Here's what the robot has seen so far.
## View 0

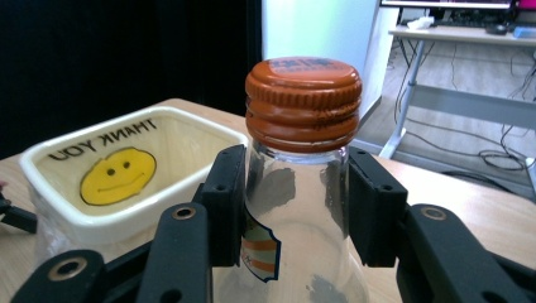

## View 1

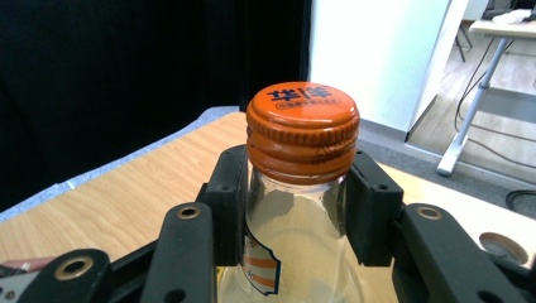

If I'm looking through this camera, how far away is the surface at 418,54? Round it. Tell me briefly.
Approximately 59 in.
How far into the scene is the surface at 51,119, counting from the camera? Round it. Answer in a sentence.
That's 41 in.
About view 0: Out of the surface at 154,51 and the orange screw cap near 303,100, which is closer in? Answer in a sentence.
The orange screw cap near 303,100 is nearer.
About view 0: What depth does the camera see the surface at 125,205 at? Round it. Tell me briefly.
About 13 in from the camera.
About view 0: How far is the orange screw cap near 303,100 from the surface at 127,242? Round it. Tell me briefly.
Close to 7 in.
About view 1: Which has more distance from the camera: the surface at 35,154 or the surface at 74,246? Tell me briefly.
the surface at 35,154
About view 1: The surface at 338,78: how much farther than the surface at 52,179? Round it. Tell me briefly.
Approximately 26 in.
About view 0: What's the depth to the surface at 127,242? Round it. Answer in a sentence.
I'd estimate 7 in.
